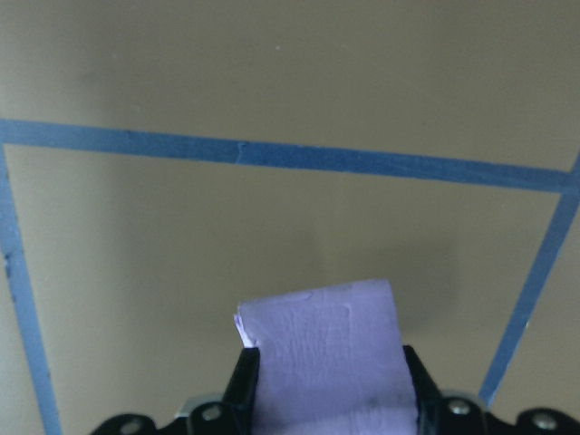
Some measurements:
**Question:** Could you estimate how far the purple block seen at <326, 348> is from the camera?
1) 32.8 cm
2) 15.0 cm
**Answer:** 2

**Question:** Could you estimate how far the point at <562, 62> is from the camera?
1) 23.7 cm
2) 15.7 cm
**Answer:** 2

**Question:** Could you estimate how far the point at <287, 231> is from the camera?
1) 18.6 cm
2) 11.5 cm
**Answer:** 1

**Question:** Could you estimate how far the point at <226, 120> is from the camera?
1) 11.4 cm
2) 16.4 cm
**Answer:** 2

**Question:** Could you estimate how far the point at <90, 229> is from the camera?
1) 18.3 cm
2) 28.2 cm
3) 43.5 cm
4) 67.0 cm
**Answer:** 1

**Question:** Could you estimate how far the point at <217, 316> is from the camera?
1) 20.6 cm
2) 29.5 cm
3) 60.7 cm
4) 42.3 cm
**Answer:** 1

